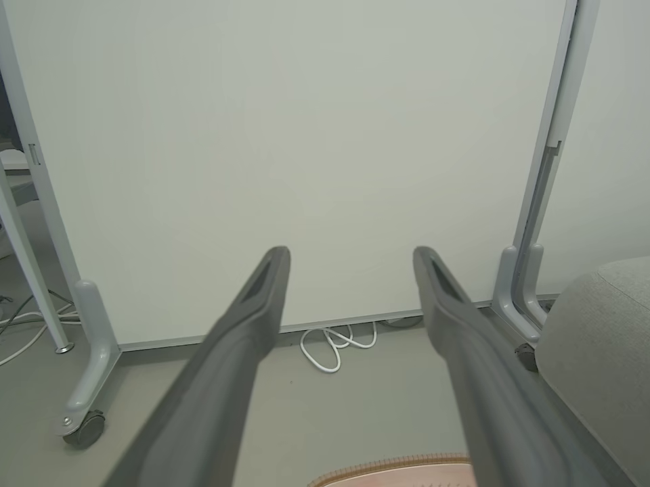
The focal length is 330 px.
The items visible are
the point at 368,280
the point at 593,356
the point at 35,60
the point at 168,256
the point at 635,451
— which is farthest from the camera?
the point at 368,280

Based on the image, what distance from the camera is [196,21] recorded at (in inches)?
21.12

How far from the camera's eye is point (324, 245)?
72.9 cm

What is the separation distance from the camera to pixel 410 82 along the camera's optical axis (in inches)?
23.76

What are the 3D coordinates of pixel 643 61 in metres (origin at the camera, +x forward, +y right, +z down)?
(0.617, 0.701, -0.405)

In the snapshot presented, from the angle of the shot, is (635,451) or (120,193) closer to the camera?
(635,451)

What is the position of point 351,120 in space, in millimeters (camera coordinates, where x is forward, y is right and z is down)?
(623, 53, -237)

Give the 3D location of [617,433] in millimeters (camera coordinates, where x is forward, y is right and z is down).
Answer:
(417, 414, 273)

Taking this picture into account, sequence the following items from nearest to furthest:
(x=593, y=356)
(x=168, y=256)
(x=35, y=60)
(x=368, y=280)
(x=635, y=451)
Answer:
(x=635, y=451), (x=593, y=356), (x=35, y=60), (x=168, y=256), (x=368, y=280)

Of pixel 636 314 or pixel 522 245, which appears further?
pixel 522 245

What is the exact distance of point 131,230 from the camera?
2.208 feet

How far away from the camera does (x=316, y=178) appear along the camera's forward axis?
0.666 meters

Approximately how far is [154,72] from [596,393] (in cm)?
86.9

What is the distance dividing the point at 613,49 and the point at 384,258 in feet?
2.186

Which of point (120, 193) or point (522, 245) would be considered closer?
point (120, 193)

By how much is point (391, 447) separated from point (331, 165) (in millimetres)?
546

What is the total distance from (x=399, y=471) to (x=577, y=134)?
77.0 cm

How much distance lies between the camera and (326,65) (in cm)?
58.0

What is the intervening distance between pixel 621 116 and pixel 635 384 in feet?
2.044

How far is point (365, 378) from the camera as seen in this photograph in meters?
0.752

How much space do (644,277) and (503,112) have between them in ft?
1.317

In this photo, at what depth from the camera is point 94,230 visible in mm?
665

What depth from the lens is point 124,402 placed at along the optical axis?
73.3 centimetres
